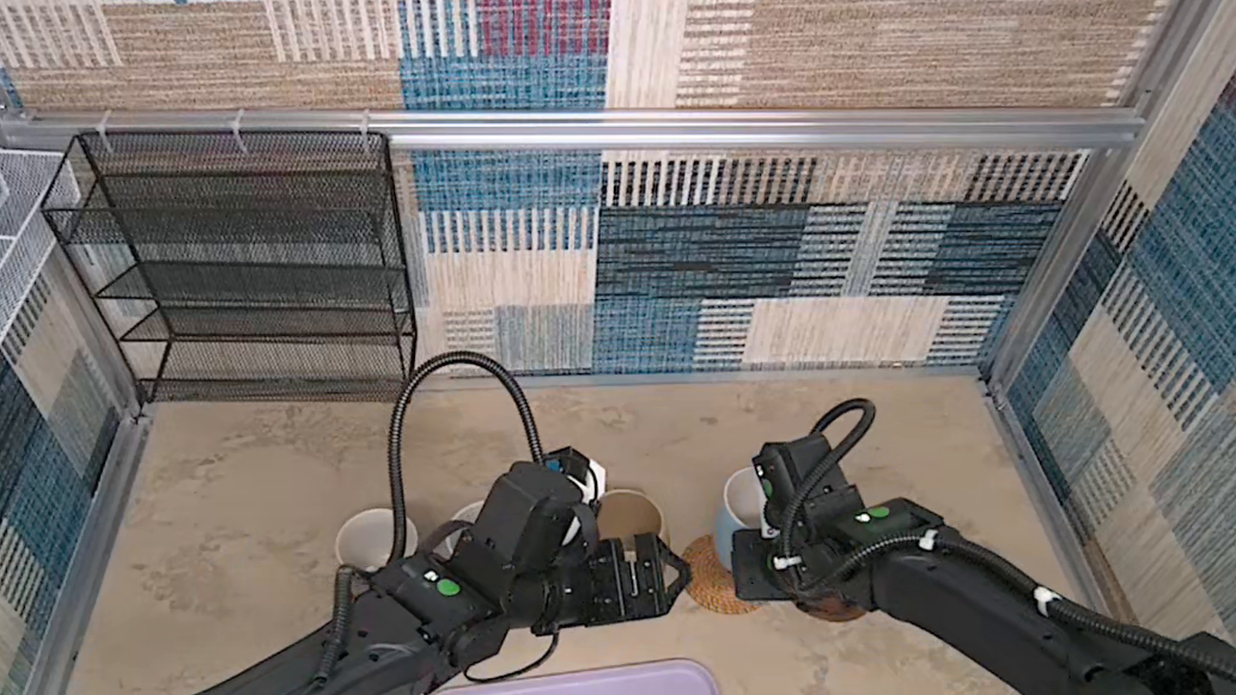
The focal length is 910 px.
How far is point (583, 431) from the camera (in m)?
1.183
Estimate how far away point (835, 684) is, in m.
0.951
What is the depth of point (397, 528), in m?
0.686
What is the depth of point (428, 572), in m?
0.613
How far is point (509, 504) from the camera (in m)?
0.620
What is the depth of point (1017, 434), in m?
1.226
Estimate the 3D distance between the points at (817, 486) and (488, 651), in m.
0.298
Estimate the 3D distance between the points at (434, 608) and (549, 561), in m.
0.102
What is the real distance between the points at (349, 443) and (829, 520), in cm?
67.4
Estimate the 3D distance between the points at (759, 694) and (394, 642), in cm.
52.2
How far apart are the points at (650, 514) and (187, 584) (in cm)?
53.0
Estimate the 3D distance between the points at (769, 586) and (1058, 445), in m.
0.563
